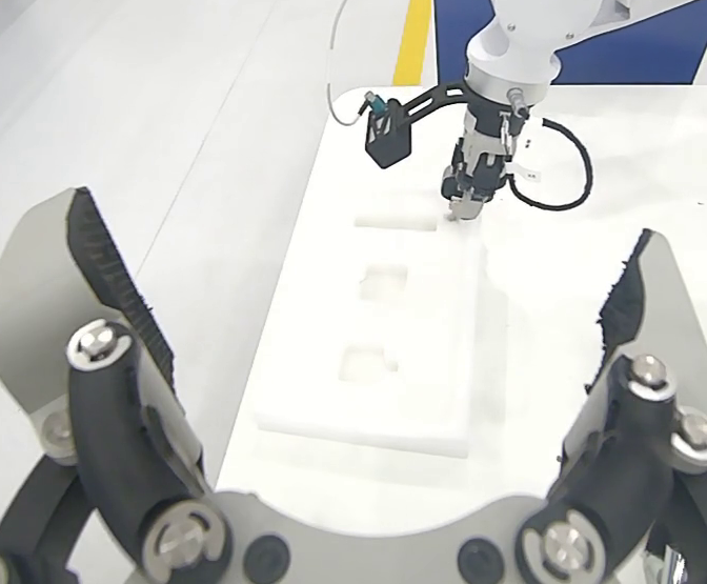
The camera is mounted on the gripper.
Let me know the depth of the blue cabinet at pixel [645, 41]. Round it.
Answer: about 66 cm
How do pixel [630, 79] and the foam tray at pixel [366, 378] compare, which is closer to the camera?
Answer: the foam tray at pixel [366, 378]
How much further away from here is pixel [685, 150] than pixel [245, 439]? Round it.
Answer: about 10 cm
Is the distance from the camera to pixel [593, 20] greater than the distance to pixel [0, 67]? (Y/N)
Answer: N
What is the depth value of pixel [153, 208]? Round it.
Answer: about 154 cm
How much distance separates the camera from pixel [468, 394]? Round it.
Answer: about 46 cm
